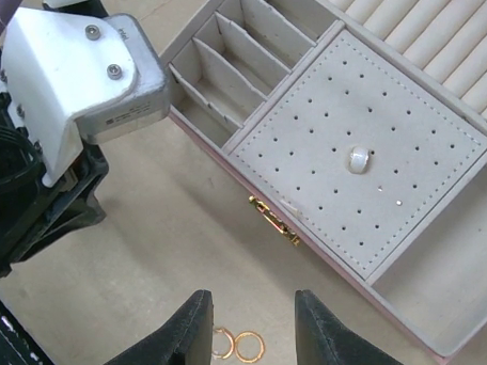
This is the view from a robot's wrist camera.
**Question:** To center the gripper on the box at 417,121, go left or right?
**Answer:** right

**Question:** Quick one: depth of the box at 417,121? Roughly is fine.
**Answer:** 24 centimetres

